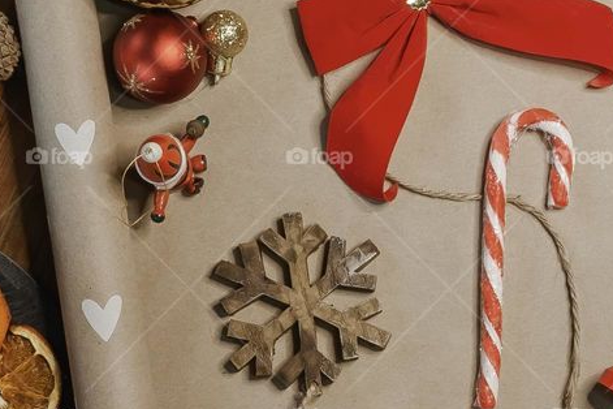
**Question:** How far from the camera would you say the candy cane at (499, 225) is? Measure in centimetres.
**Answer:** Looks like 62.1 centimeters.

**Question:** distance camera pixel (292, 47)
Measure in centimetres.
**Answer:** It's 63.0 centimeters away.

**Question:** Work out how far pixel (238, 383) is from the camera's viewpoint. Measure in centimetres.
**Answer:** Maybe 61.9 centimeters.

**Question:** Give me the range from the camera to pixel (122, 367). Measure in centimetres.
**Answer:** 58.8 centimeters or so.

**Question:** Along the viewing direction, how far away is pixel (219, 169)? Measure in centimetres.
**Answer:** Close to 62.5 centimeters.

